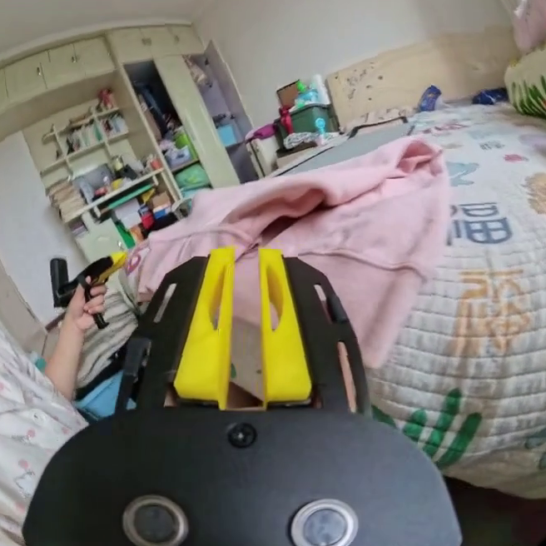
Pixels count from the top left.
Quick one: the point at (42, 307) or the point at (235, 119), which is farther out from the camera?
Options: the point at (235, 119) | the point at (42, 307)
the point at (235, 119)
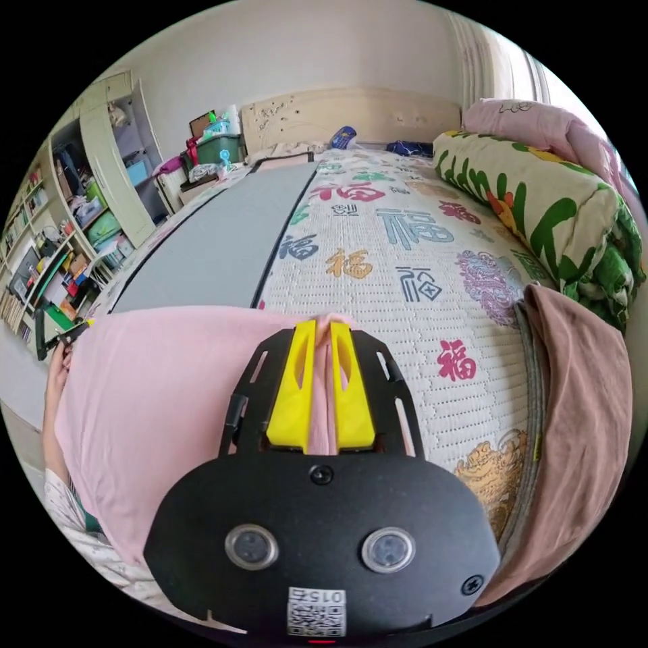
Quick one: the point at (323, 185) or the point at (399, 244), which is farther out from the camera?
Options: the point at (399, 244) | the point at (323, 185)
the point at (323, 185)
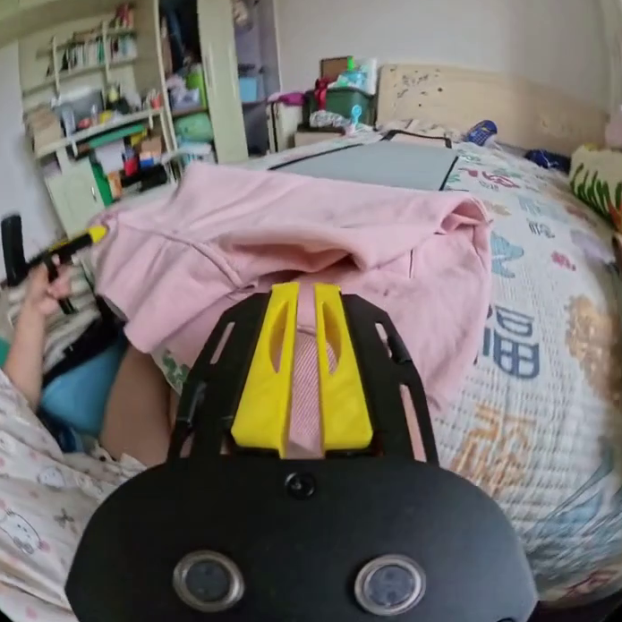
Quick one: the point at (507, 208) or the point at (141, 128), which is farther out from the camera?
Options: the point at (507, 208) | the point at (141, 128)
the point at (141, 128)
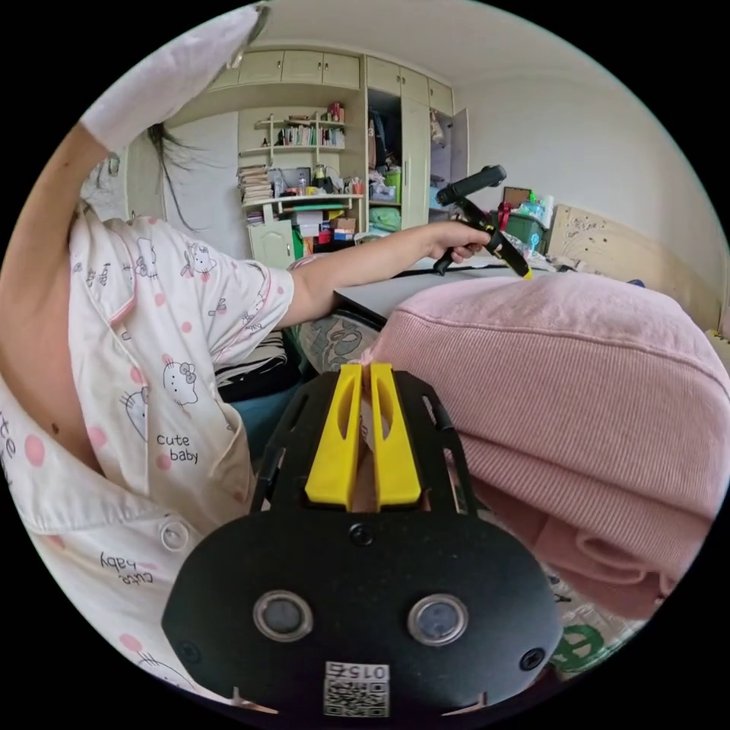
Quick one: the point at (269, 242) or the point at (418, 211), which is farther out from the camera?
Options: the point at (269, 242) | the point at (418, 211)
the point at (418, 211)
